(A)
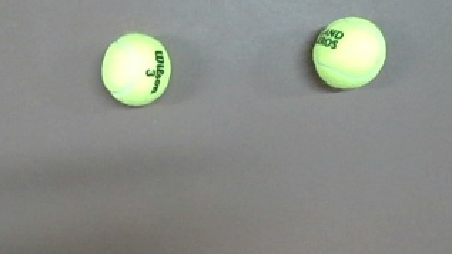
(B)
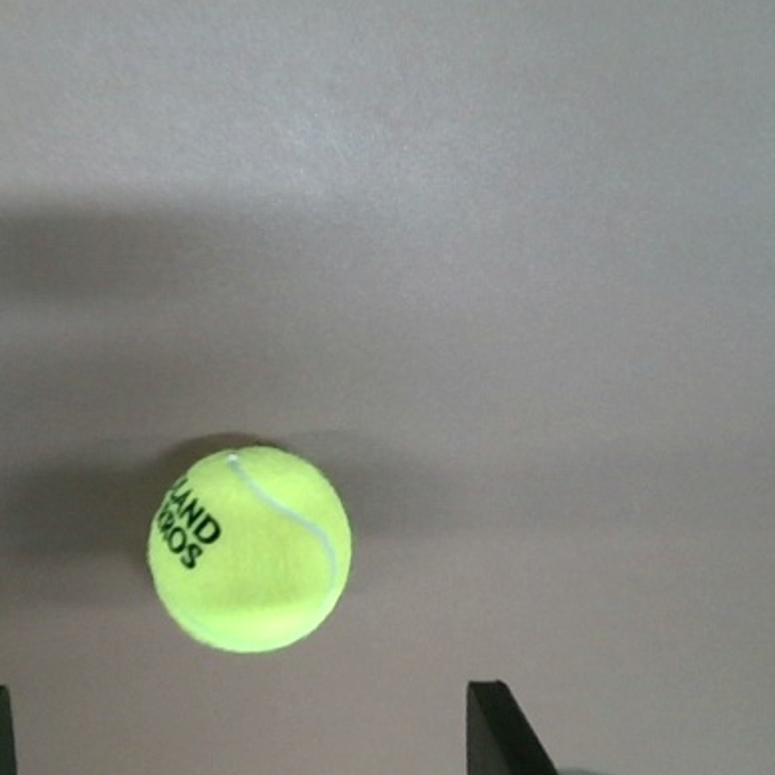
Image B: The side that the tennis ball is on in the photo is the left.
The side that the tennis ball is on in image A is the right.
